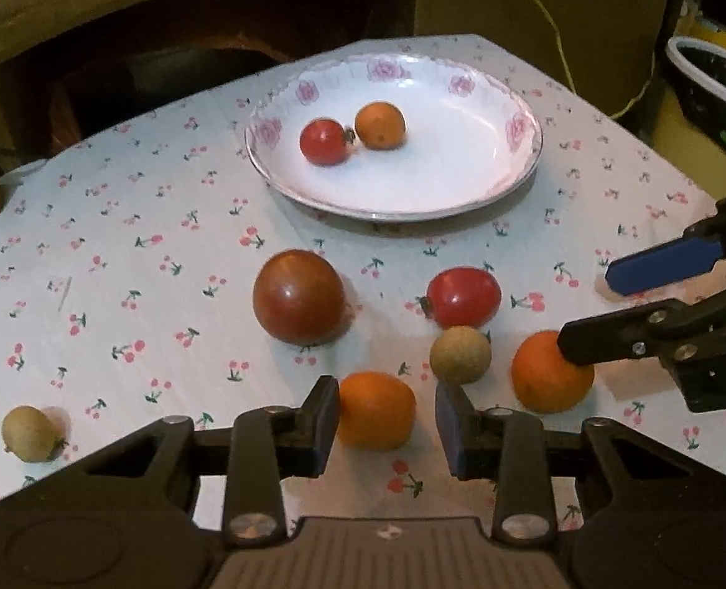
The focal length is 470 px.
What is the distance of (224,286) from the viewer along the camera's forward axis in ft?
0.764

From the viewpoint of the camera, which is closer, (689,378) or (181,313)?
(689,378)

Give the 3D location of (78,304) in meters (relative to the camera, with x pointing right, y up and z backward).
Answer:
(-0.161, -0.007, -0.227)

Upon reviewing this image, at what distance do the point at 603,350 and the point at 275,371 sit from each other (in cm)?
13.7

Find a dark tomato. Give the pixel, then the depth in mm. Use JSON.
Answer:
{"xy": [298, 296], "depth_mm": 187}

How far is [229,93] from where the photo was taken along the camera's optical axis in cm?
35.2

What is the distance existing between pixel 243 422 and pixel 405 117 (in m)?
0.264

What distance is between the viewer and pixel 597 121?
0.318m

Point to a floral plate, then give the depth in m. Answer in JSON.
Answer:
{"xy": [509, 173], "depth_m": 0.250}

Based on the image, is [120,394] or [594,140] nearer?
[120,394]

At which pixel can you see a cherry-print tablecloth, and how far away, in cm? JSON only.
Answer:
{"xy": [93, 248], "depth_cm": 25.3}

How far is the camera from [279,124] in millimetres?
286

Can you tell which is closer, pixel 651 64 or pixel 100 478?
pixel 100 478

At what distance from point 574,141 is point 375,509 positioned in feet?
0.918

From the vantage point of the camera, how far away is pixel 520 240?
0.792 ft

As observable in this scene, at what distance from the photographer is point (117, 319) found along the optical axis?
0.725ft

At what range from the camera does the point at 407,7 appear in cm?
39.4

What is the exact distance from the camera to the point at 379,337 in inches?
8.37

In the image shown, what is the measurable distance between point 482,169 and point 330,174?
0.093 m

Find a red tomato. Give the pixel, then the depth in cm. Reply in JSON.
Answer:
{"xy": [464, 296], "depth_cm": 19.8}

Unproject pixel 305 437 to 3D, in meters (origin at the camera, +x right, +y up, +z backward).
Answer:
(-0.014, -0.034, -0.108)
